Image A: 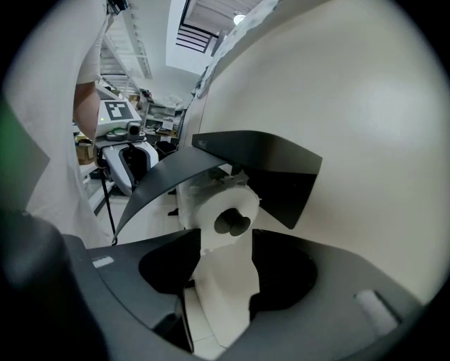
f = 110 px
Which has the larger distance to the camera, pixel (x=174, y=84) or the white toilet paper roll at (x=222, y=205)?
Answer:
pixel (x=174, y=84)
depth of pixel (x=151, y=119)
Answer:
around 264 centimetres
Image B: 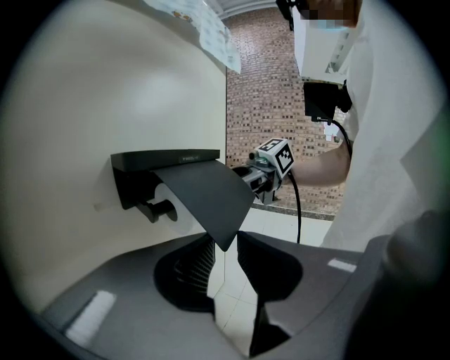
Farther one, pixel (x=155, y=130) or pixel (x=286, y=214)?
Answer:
pixel (x=286, y=214)
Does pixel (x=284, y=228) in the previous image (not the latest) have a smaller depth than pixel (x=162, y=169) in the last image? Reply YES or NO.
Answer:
NO
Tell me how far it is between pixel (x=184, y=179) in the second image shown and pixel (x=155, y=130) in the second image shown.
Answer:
around 15 centimetres
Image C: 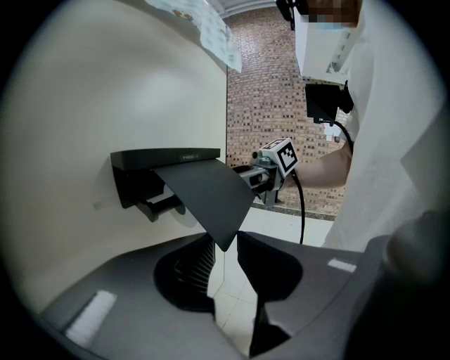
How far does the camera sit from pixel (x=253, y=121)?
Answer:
around 161 centimetres
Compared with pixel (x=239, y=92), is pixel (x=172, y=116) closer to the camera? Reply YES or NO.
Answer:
YES
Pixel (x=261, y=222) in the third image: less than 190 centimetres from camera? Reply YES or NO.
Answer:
YES
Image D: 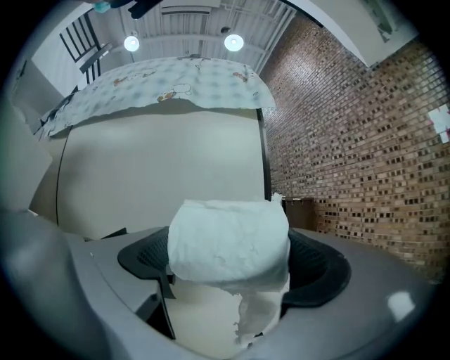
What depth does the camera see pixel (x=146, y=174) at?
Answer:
around 24 centimetres
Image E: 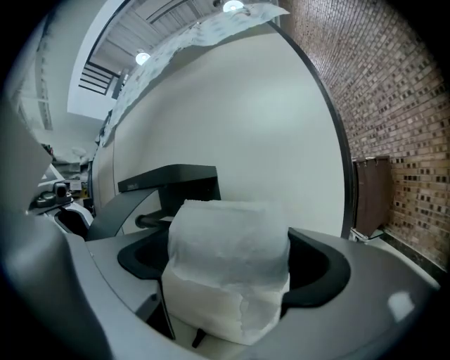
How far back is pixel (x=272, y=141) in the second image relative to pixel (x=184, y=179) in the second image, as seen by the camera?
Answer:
around 13 centimetres
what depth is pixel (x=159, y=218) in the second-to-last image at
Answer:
around 23 centimetres
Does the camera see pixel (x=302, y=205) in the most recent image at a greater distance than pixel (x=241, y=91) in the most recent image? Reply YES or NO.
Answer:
NO
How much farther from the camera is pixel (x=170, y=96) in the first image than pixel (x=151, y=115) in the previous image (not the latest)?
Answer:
208 centimetres
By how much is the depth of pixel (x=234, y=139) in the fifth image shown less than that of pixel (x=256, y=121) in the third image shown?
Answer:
141 centimetres
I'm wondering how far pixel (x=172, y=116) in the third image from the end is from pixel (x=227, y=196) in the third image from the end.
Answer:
around 22 centimetres
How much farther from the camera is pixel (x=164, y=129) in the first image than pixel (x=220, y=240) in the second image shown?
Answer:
276 centimetres
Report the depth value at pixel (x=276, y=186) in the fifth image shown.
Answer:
around 16 centimetres
